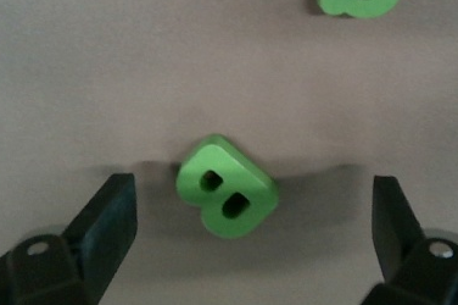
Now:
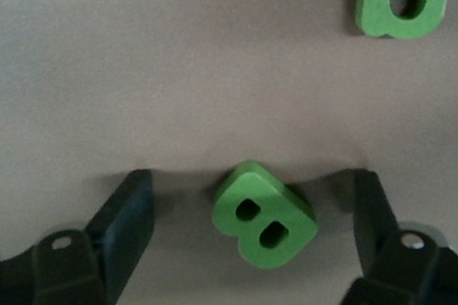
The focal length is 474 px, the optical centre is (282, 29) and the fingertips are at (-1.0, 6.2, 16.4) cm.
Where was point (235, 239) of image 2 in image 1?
[199, 210]
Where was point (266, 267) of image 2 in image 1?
[227, 237]
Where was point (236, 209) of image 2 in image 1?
[199, 180]
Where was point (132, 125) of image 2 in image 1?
[113, 116]
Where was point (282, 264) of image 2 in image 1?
[244, 235]
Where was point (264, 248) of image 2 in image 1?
[227, 218]
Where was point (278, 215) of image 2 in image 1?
[240, 186]
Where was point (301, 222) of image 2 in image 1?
[262, 194]
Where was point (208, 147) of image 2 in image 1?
[187, 135]
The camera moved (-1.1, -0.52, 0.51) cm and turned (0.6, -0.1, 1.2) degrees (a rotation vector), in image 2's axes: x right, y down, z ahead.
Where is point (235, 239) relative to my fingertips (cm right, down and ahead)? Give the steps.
Same point in image 1: (199, 210)
Lens distortion: small
With the camera's turn undone = (199, 210) rotated by (-0.6, 0.1, -1.2) degrees = (203, 217)
Parallax in x = 203 − 235 = -32 px
Pixels from centre = 203 − 282 = -79 px
Depth = (focal length × move right − pixels from centre × move ahead) / parallax = (474 × (-1.1) − (-79) × 0.51) / (-32) = (-521.4 − (-40.29)) / (-32) = -481.11 / (-32) = 15.0 cm
Right of the camera = (x − centre x) × depth / focal length = (235 − 282) × 15.0 / 474 = -1.5 cm
Down from the camera = (y − centre y) × depth / focal length = (239 − 29) × 15.0 / 474 = 6.6 cm
From the fingertips = (right, down, depth) − fingertips = (-1.5, 6.6, 15.0) − (-1.0, 6.2, 16.4) = (-0.5, 0.4, -1.4) cm
Between the fingers? yes
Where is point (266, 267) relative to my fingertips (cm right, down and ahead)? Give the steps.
Same point in image 1: (227, 237)
Lens distortion: small
With the camera's turn undone = (227, 237) rotated by (-0.6, 0.1, -1.2) degrees = (232, 244)
Parallax in x = 232 − 266 = -34 px
Pixels from centre = 232 − 282 = -50 px
Depth = (focal length × move right − pixels from centre × move ahead) / parallax = (474 × (-1.1) − (-50) × 0.51) / (-34) = (-521.4 − (-25.5)) / (-34) = -495.9 / (-34) = 14.6 cm
Right of the camera = (x − centre x) × depth / focal length = (266 − 282) × 14.6 / 474 = -0.5 cm
Down from the camera = (y − centre y) × depth / focal length = (267 − 29) × 14.6 / 474 = 7.3 cm
From the fingertips = (right, down, depth) − fingertips = (-0.5, 7.3, 14.6) − (-1.0, 6.2, 16.4) = (0.5, 1.1, -1.8) cm
Between the fingers? maybe
